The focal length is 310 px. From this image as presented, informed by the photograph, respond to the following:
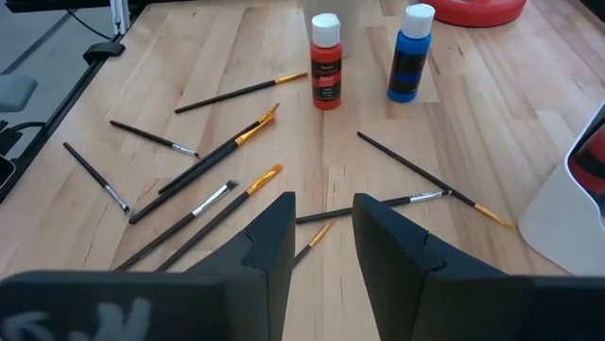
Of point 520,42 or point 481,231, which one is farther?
point 520,42

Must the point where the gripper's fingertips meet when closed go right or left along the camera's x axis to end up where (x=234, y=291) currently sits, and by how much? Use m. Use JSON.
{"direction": "left", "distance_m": 0.019}

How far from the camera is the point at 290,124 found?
349 millimetres

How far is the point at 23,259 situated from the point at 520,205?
444mm

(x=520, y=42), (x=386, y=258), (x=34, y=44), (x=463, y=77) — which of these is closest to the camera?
(x=386, y=258)

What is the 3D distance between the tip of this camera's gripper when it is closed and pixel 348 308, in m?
0.146

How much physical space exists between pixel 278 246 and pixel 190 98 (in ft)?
1.213

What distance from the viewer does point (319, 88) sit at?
337mm

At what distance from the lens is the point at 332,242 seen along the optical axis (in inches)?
10.21

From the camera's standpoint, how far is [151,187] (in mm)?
311

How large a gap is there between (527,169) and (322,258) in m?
0.213

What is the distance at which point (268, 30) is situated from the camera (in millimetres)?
478

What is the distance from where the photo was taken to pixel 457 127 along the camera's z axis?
327 millimetres

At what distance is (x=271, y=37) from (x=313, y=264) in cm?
35.8

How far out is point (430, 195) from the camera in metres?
0.276

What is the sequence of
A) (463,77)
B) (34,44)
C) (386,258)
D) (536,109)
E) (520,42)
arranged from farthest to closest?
(34,44), (520,42), (463,77), (536,109), (386,258)

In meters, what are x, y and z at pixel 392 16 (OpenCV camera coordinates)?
(0.145, -0.243, 0.476)

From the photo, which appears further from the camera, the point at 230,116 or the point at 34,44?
the point at 34,44

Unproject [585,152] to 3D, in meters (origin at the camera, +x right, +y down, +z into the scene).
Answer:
(0.180, -0.013, 0.191)

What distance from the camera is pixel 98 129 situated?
1.215 feet

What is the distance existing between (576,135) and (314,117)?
0.878 ft

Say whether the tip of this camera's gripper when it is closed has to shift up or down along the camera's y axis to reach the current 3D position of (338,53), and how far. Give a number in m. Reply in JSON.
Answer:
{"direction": "up", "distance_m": 0.138}

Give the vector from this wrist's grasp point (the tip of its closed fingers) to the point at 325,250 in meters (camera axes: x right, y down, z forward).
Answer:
(0.011, 0.047, 0.147)

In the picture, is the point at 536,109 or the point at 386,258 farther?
the point at 536,109

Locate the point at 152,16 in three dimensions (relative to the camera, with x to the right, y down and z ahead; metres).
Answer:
(-0.262, -0.277, 0.542)

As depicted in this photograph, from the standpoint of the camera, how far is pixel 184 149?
33.4 cm

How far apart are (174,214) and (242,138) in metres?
0.104
